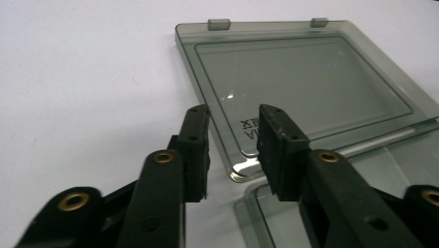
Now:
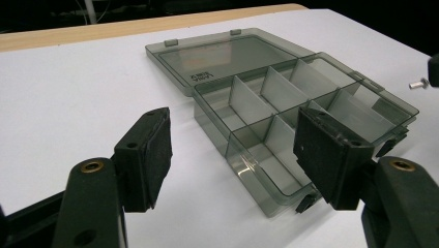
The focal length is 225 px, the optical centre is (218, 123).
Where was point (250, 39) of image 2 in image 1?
[334, 41]
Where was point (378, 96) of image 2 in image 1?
out of view
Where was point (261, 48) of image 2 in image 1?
[350, 63]
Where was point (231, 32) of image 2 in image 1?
[312, 22]
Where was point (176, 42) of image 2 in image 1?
[227, 26]
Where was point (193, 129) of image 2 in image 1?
[226, 230]
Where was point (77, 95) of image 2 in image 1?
[42, 115]
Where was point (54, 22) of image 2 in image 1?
out of view
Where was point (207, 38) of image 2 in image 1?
[274, 28]
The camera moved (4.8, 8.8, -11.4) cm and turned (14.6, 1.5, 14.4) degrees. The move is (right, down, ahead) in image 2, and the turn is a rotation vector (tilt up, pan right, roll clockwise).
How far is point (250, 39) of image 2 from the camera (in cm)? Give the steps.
Same point in image 1: (334, 41)
Lens distortion: small
With the camera's turn undone = (334, 41) rotated by (-14.6, -1.5, -14.4) degrees = (304, 79)
Parallax in x = 304 - 250 = 54 px
Pixels from centre = 304 - 218 = 86 px
Depth = (focal length · move right - pixels from centre · move ahead) / parallax = (225 · 4.8 - 86 · (-11.4)) / 54 = (1080 - (-980.4)) / 54 = 2060.4 / 54 = 38.2 cm
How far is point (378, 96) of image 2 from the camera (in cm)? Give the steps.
Same point in image 1: out of view, so can't triangulate
Depth ≈ 25.4 cm
